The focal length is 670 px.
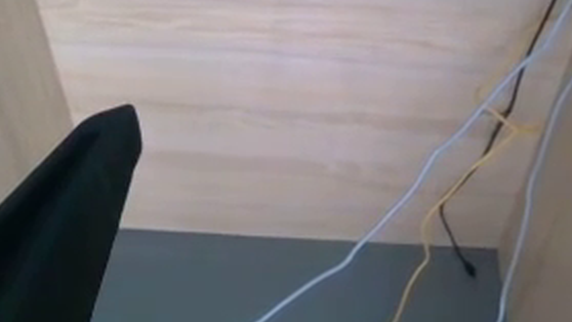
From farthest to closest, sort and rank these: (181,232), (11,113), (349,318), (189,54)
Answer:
(181,232)
(349,318)
(189,54)
(11,113)

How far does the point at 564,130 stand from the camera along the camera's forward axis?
3.163ft

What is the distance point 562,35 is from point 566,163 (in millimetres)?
181

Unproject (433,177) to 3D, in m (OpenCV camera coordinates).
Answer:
(0.257, 0.030, 1.174)

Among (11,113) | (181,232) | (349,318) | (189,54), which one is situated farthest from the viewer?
(181,232)

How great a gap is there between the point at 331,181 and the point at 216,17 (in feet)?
1.236

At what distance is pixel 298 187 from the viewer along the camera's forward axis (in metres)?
1.236

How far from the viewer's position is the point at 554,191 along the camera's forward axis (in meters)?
1.000

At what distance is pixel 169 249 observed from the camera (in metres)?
1.326

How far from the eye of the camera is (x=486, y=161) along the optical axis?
112.4 cm

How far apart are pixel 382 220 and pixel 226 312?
0.325m

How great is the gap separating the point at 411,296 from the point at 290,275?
224 mm

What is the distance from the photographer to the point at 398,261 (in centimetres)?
128.6

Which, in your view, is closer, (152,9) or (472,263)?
(152,9)

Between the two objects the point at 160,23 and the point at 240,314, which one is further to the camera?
the point at 240,314

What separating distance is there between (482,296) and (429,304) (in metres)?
0.101

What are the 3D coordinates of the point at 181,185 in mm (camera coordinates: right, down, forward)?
(-182, 45, 1264)

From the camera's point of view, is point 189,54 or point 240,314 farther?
point 240,314

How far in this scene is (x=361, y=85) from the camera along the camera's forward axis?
1.046 m

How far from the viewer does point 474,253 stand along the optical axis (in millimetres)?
1287

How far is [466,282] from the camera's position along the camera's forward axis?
1.251 m

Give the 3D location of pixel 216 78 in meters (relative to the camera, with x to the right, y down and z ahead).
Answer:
(-0.103, -0.124, 1.072)

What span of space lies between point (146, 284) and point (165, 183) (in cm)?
18.5
